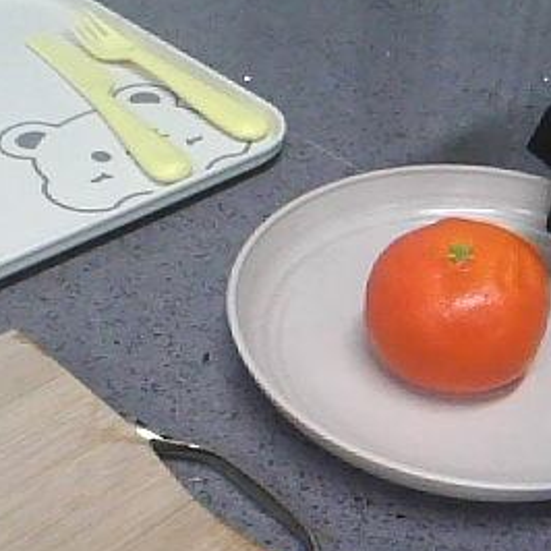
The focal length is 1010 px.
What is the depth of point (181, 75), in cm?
55.7
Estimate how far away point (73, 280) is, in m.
0.443
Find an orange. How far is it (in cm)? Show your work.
Location: (460, 286)
Opposite edges: (365, 305), (549, 305)
Size in the image = 549 - 365 = 184 px
True size ≈ 7.0 cm
Distance = focal length × true size / size in the image = 1010 × 7.0 / 184 = 38.4 cm
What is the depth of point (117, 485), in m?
0.341
